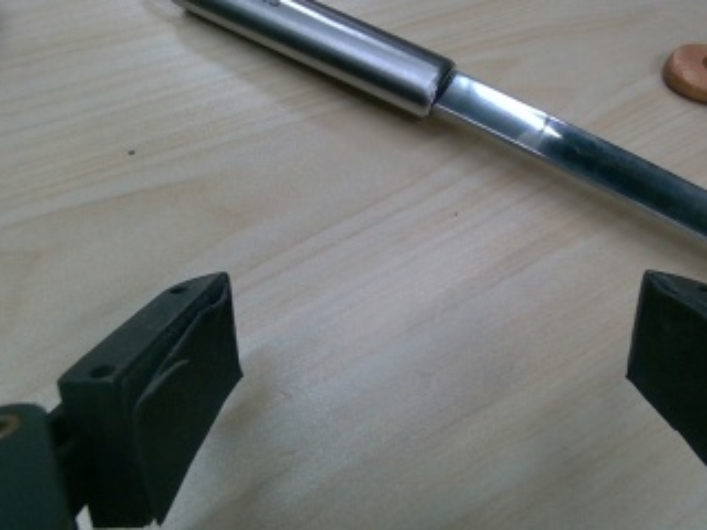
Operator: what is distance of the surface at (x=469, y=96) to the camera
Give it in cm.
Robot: Along the camera's viewing axis, the surface at (x=469, y=96) is 14.9 cm out.
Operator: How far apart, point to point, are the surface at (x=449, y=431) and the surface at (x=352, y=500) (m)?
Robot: The surface at (x=352, y=500) lies at a distance from the surface at (x=449, y=431) of about 0.028 m.
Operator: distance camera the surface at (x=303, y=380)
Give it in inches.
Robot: The depth of the surface at (x=303, y=380) is 4.7 in.
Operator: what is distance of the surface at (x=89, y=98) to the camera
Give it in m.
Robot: The camera is separated from the surface at (x=89, y=98) by 0.155 m.
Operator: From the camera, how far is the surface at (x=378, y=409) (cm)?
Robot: The surface at (x=378, y=409) sits 11.7 cm from the camera.
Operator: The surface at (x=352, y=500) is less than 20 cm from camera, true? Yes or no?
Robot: Yes.
